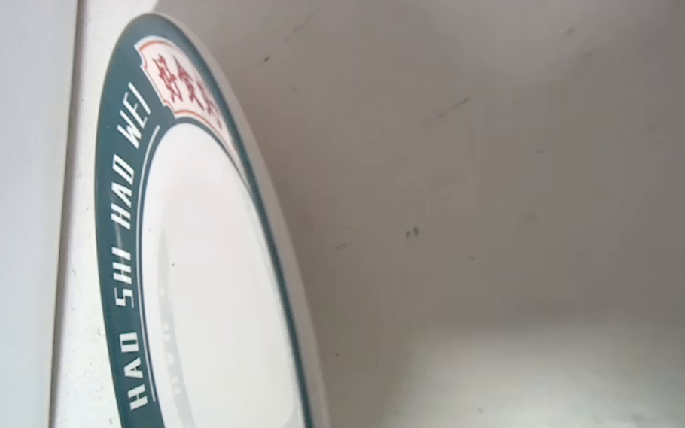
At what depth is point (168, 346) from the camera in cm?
18.8

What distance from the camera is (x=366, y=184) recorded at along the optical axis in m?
0.126

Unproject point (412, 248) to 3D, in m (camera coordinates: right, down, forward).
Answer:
(0.016, 0.008, 0.121)

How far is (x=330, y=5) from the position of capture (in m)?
0.120

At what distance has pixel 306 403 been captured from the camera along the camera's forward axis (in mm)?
81

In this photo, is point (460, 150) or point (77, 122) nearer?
point (460, 150)

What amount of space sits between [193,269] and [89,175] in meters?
0.091

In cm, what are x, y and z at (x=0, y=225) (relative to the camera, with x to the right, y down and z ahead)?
(-14.6, 0.4, 21.1)

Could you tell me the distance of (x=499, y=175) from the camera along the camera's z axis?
0.103 meters

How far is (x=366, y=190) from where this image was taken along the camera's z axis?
12.6cm

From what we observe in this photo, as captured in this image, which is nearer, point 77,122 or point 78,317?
point 77,122

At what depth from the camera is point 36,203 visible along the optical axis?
22.2 cm

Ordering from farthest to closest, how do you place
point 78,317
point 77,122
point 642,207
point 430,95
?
point 78,317
point 77,122
point 430,95
point 642,207

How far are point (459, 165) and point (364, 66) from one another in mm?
31

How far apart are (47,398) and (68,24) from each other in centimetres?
23.0

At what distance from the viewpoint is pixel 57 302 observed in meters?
0.284

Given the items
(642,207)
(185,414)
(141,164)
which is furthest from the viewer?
(185,414)

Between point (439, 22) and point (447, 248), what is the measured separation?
0.045 m

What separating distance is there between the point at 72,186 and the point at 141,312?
79 mm

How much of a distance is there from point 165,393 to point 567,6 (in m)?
0.181

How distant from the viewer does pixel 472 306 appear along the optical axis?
115mm

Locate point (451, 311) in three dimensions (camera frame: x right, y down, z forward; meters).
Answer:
(0.025, 0.021, 0.119)
